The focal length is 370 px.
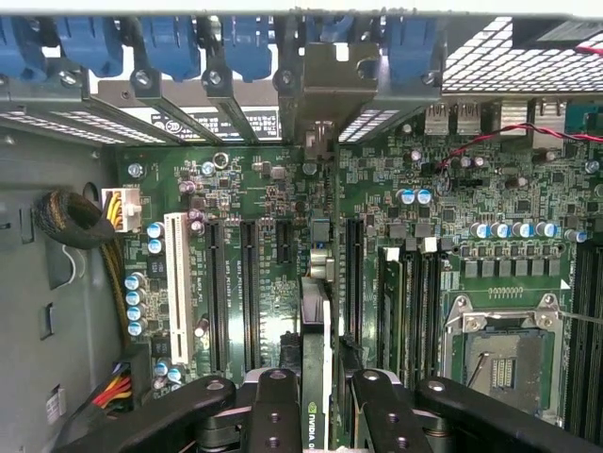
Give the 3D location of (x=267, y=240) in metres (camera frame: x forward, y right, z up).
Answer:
(0.219, -0.020, -0.005)

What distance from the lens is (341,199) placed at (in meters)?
0.218

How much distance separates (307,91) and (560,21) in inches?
2.32

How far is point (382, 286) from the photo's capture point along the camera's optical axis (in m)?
0.222

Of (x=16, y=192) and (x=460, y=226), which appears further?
(x=460, y=226)

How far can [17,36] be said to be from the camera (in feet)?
0.293

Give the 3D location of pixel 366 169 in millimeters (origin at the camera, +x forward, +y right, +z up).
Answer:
(216, 38, 36)

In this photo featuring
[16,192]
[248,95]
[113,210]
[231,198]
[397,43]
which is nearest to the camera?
[397,43]

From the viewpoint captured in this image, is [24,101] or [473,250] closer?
[24,101]

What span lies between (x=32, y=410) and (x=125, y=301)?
7.5cm

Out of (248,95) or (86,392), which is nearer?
(248,95)

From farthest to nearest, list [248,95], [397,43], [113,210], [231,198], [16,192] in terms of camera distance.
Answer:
[231,198] → [113,210] → [16,192] → [248,95] → [397,43]

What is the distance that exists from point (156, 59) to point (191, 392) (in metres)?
0.085

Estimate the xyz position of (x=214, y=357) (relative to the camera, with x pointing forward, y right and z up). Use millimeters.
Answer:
(222, -52, -76)

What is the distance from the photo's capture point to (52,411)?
0.162 m

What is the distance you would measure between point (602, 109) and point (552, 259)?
89 mm

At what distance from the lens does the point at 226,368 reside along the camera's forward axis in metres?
0.224

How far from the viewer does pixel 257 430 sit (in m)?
0.078

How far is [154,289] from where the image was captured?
21.7cm

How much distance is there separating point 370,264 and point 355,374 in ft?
0.381

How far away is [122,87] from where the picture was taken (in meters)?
0.109

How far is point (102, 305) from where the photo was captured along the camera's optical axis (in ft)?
0.670

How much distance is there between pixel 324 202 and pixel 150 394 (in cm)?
15.2
